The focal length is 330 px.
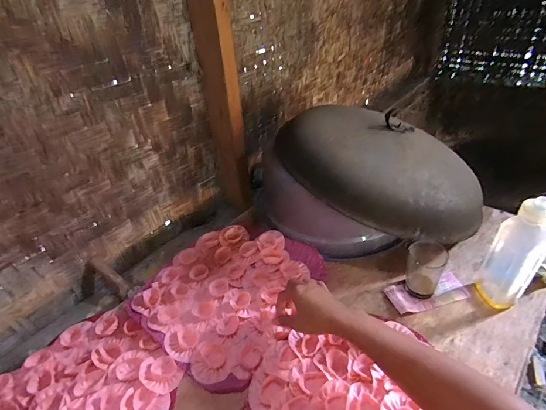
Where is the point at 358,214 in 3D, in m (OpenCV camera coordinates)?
(0.159, 0.017, 0.605)

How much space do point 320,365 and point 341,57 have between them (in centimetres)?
104.5

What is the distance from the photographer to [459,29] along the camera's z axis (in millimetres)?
1619

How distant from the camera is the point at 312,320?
48.8 cm

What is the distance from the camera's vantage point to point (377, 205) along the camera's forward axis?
23.59 inches

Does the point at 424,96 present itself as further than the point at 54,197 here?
Yes

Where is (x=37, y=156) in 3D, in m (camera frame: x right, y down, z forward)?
(-0.459, -0.094, 0.638)

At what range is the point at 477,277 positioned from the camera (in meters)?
0.625

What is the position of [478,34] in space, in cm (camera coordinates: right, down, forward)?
(100.1, -82.7, 159.3)

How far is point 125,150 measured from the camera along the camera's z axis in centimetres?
76.8

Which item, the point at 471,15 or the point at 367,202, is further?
the point at 471,15

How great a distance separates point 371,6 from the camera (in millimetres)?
1231

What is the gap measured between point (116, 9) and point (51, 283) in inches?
23.91

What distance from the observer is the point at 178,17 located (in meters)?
0.724

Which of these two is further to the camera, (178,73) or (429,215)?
(178,73)

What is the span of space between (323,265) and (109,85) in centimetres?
58.5

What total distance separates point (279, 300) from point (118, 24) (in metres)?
0.611

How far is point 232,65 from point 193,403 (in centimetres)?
67.4

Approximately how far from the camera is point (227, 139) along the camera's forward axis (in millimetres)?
869

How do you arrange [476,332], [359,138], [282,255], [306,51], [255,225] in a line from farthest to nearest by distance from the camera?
[306,51] > [255,225] > [282,255] > [359,138] > [476,332]

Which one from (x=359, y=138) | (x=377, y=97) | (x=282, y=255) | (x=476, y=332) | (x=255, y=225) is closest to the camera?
(x=476, y=332)

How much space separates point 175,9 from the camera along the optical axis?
71.0 centimetres

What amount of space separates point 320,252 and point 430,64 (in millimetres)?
1498
